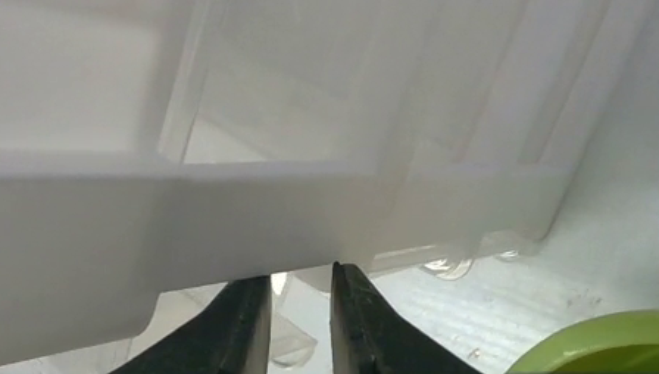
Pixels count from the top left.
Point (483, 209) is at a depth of 0.209 meters.
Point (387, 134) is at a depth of 0.150 meters.
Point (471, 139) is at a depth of 0.185 meters.
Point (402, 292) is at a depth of 0.309 meters.
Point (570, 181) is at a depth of 0.258 meters.
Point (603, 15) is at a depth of 0.216 meters.
